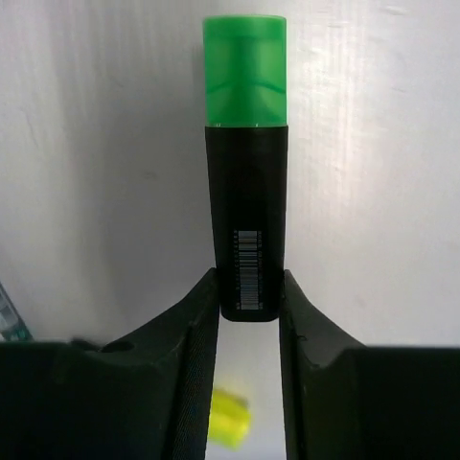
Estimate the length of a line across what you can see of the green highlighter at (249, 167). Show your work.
True size ≈ 2.3 cm
Edge pixels: (209, 168), (286, 167)
Size in pixels = √((286 − 209)² + (168 − 167)²) = 77 px
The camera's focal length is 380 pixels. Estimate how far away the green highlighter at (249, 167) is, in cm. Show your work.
Distance from the camera = focal length × true size ÷ size in pixels = 380 × 2.3 ÷ 77 = 11.4 cm
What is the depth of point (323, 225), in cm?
18.3
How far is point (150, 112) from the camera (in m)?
0.161
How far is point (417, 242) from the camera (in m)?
0.189
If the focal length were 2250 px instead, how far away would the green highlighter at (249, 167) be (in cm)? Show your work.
Distance from the camera = focal length × true size ÷ size in pixels = 2250 × 2.3 ÷ 77 = 67.2 cm
